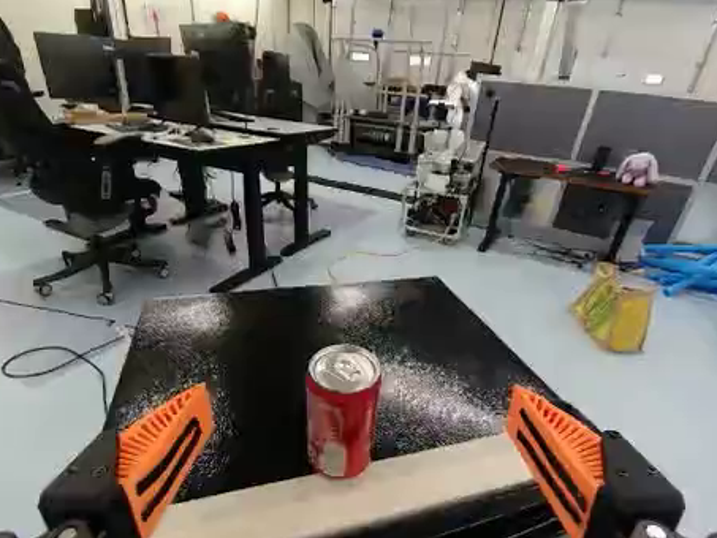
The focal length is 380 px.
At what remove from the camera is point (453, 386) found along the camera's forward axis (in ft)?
1.36

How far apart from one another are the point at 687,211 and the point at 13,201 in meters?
5.39

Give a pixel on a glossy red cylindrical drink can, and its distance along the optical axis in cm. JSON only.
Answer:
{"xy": [344, 416], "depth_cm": 26.8}

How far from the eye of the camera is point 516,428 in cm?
16.5

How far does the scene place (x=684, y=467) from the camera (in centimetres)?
127.8

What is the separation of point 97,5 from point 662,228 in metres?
4.95

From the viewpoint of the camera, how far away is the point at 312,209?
3.67 metres

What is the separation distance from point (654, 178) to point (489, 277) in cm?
123.4

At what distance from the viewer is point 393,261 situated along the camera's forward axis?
2.71 metres

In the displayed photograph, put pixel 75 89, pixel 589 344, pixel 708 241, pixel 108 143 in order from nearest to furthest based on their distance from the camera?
1. pixel 108 143
2. pixel 589 344
3. pixel 75 89
4. pixel 708 241

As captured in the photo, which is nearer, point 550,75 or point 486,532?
point 486,532

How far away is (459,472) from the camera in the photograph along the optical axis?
12.33 inches

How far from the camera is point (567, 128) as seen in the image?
3029 millimetres

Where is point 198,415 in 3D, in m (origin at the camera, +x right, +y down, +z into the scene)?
(-0.072, 0.066, 0.162)

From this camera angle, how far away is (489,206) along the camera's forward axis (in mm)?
3250

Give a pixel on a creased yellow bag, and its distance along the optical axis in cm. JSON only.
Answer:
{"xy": [616, 310], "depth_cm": 188.8}

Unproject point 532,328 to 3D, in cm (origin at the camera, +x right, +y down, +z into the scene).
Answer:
(95.6, 33.2, 205.9)

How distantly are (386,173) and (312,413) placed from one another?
504.7cm

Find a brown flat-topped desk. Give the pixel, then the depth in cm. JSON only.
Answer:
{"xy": [567, 174], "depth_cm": 271.7}

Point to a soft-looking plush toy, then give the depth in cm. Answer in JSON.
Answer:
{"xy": [637, 168], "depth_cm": 255.5}

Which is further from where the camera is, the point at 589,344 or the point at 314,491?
the point at 589,344
